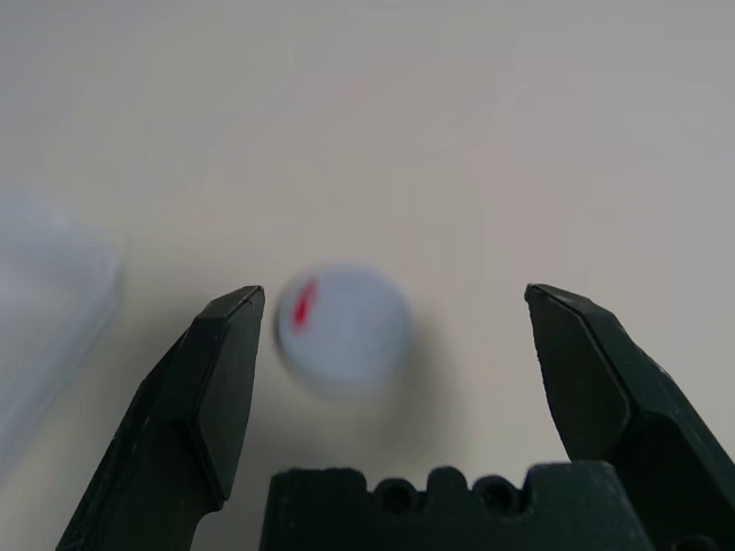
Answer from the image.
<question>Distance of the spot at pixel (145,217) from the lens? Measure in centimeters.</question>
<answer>~19.9 cm</answer>
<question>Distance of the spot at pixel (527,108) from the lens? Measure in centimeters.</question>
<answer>~24.8 cm</answer>
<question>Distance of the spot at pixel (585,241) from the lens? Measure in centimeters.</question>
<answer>~19.7 cm</answer>
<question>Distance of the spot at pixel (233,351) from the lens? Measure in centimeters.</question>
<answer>~9.7 cm</answer>
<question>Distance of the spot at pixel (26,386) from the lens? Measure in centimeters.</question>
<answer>~15.5 cm</answer>
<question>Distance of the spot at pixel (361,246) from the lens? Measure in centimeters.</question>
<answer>~19.4 cm</answer>
